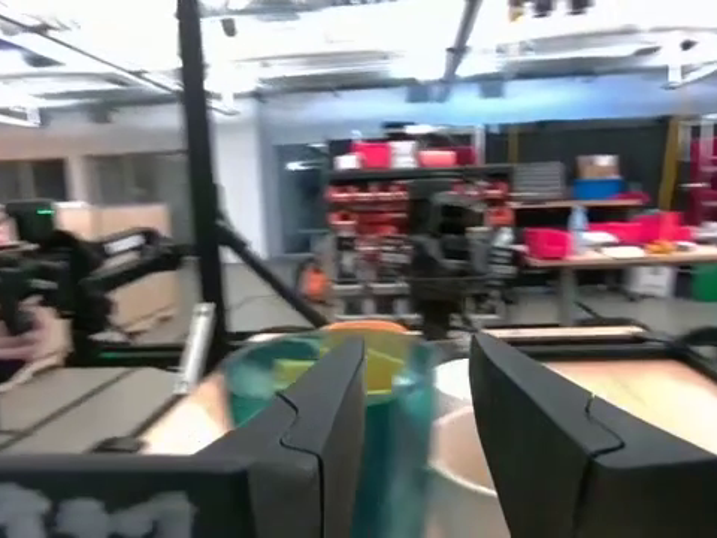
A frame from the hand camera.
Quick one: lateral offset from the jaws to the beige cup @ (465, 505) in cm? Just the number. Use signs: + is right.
2.9

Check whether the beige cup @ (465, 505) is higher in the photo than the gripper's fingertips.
no

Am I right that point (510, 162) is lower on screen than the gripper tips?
no

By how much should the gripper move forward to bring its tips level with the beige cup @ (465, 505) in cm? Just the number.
5.8

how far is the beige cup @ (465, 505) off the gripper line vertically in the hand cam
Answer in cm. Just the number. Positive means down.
10.7

